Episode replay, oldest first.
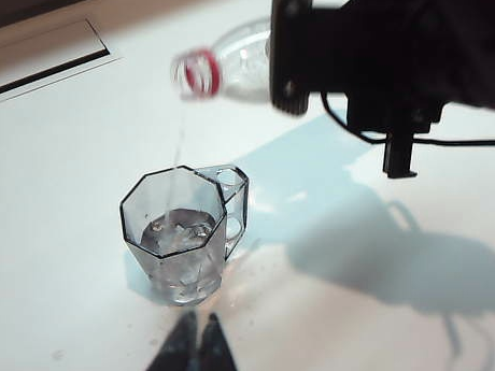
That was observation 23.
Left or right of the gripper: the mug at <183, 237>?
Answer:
left
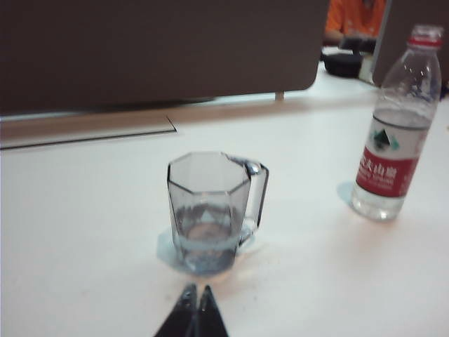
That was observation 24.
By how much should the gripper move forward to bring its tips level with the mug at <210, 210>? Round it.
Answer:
about 16 centimeters
